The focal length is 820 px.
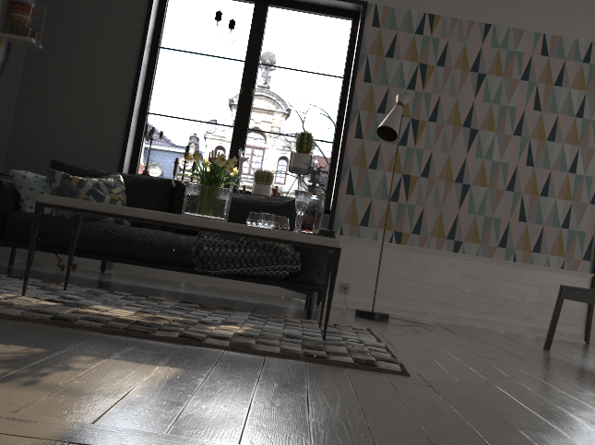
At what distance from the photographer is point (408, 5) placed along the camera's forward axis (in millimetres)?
6959

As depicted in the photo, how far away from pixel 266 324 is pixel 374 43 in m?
3.44

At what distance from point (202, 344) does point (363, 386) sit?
747 mm

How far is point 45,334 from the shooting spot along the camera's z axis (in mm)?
2995

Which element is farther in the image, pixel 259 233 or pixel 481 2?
pixel 481 2

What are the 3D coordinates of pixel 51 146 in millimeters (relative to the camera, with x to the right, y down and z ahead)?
(-2033, -632, 6926)

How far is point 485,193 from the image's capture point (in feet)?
22.7

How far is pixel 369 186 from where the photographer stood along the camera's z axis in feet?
22.7

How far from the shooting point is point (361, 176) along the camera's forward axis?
6.92 meters

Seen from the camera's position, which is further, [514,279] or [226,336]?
[514,279]

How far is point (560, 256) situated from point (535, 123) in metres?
1.17

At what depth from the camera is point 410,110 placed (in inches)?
273

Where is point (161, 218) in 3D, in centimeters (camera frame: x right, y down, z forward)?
(-64, -2, 395)

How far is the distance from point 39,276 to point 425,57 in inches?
142

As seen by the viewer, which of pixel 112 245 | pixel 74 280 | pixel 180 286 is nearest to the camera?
pixel 112 245

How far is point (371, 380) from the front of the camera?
2.98 meters

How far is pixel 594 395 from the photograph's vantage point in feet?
11.4

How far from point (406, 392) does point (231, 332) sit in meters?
1.10

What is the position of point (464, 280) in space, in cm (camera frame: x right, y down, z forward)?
(142, 49, 688)

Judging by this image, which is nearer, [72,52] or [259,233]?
[259,233]

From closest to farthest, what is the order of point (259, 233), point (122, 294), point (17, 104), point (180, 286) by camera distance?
point (259, 233), point (122, 294), point (180, 286), point (17, 104)

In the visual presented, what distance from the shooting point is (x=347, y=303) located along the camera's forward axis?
6.86m

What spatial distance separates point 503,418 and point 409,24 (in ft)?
16.4
